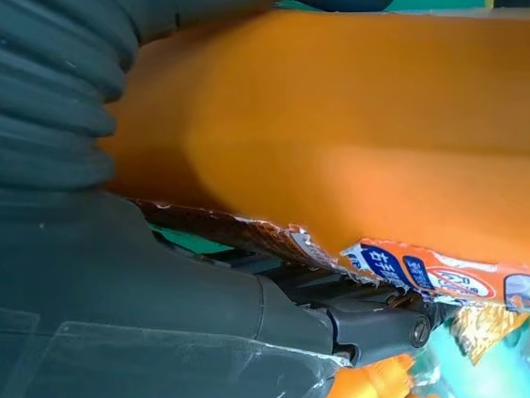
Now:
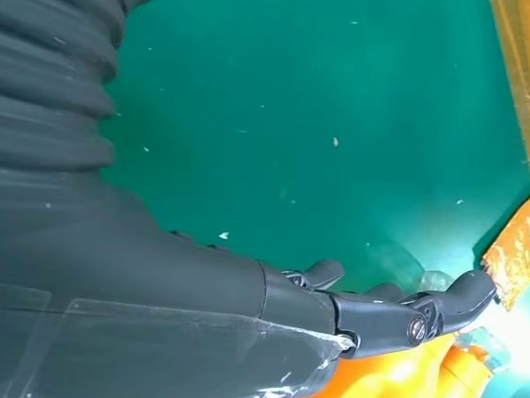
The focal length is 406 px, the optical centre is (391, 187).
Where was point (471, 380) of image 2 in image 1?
out of view
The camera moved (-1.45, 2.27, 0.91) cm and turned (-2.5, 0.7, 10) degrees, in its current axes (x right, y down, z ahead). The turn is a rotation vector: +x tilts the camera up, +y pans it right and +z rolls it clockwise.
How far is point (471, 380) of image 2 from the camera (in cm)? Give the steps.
In image 1: out of view, so can't triangulate
Depth ~ 37.8 cm
